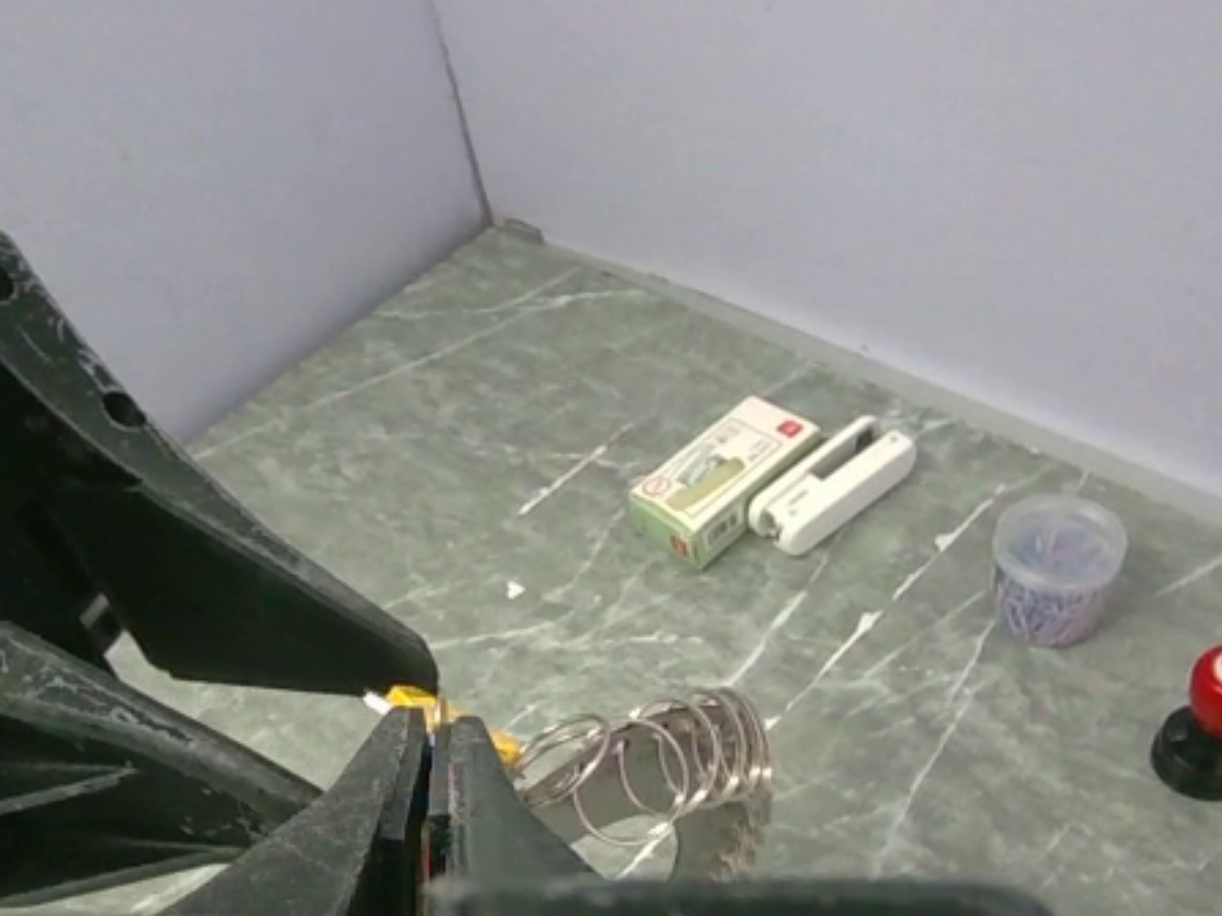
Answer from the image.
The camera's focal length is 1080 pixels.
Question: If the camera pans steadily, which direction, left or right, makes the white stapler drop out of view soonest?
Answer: left

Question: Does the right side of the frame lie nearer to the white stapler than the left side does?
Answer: yes

